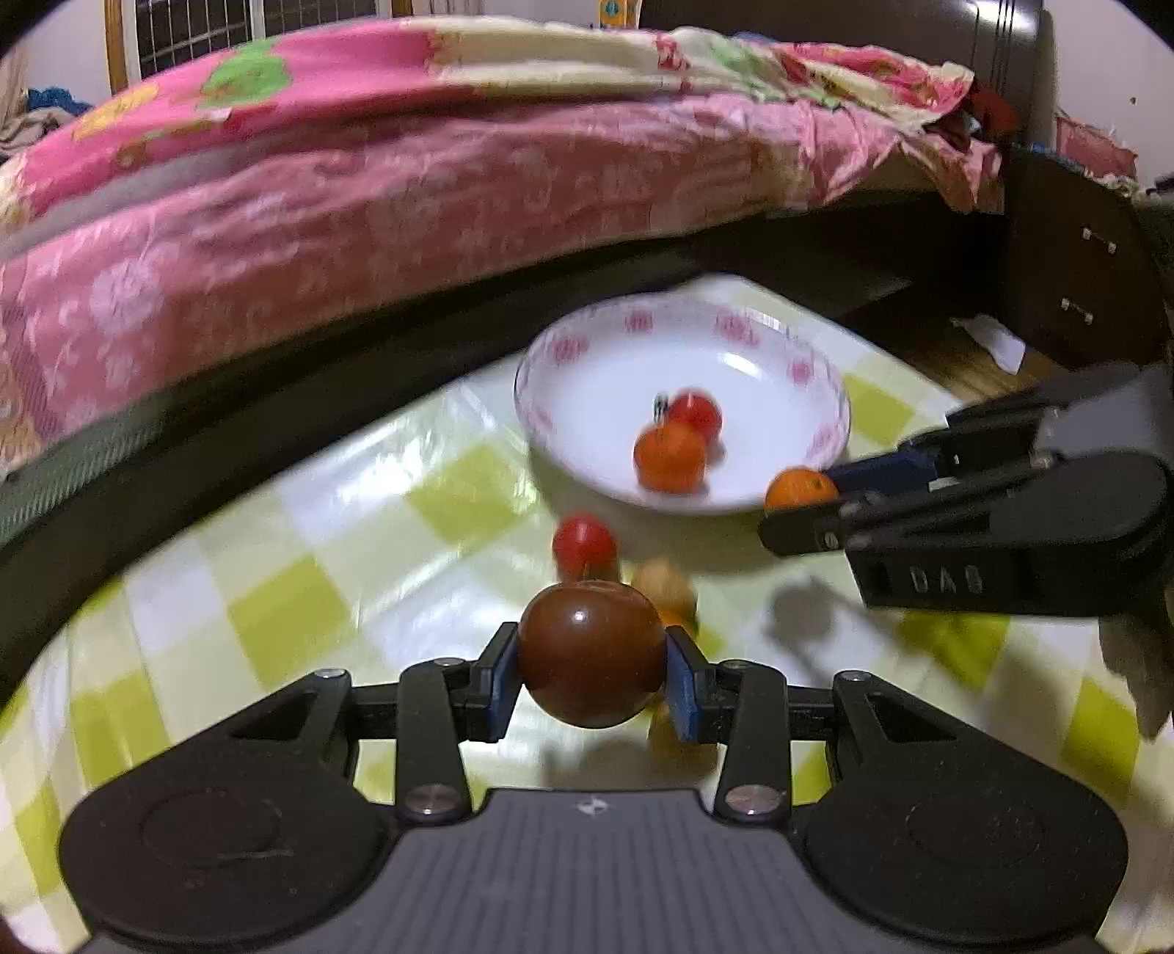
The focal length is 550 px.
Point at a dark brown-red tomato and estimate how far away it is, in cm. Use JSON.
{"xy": [593, 653], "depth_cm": 12.4}
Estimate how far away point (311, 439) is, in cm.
28.9
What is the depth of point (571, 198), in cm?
32.5
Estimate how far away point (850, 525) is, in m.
0.16
